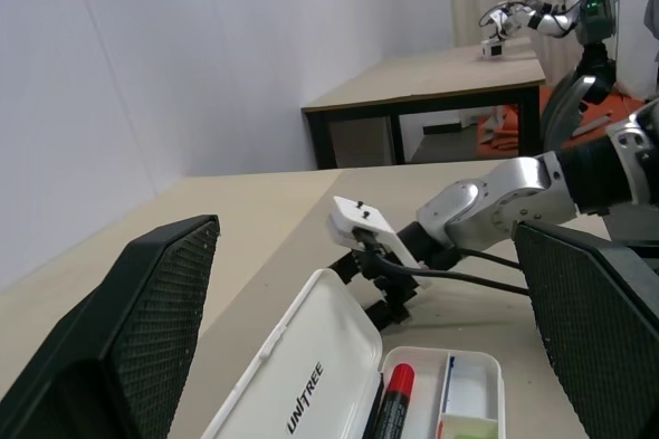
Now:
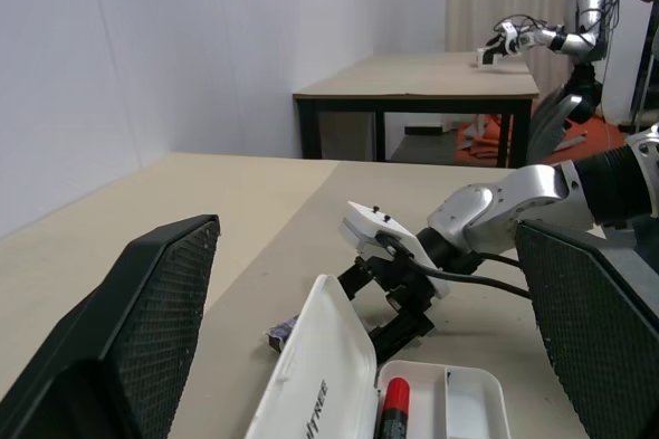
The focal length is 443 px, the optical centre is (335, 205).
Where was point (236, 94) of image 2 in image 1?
[245, 114]
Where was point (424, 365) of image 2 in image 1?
[430, 351]
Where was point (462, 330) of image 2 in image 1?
[464, 316]
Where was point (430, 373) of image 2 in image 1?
[436, 358]
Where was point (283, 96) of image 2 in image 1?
[292, 111]
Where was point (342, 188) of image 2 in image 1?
[350, 193]
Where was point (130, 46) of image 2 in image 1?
[138, 81]
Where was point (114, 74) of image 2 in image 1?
[126, 108]
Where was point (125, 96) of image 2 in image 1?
[138, 128]
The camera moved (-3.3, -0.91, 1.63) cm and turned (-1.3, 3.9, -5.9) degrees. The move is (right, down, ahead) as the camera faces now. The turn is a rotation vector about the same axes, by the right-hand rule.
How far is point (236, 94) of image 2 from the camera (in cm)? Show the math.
Match in image 1: (245, 114)
Lens distortion: small
Without the rotation = (245, 114) rotated by (1.3, -3.9, 5.9) degrees = (223, 91)
Disparity in x = 223 - 236 = -13 px
Pixels from centre = 223 - 335 = -112 px
Depth = (focal length * move right - pixels from centre * move ahead) / disparity = (443 * (-3.3) - (-112) * 1.63) / (-13) = (-1461.9 - (-182.56)) / (-13) = -1279.34 / (-13) = 98.4 cm
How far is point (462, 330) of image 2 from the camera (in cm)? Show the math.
Match in image 1: (464, 316)
Lens distortion: small
Without the rotation = (464, 316) rotated by (1.3, -3.9, 5.9) degrees = (420, 315)
Disparity in x = 420 - 462 = -42 px
Pixels from centre = 420 - 335 = 85 px
Depth = (focal length * move right - pixels from centre * move ahead) / disparity = (443 * (-3.3) - 85 * 1.63) / (-42) = (-1461.9 - 138.55) / (-42) = -1600.45 / (-42) = 38.1 cm
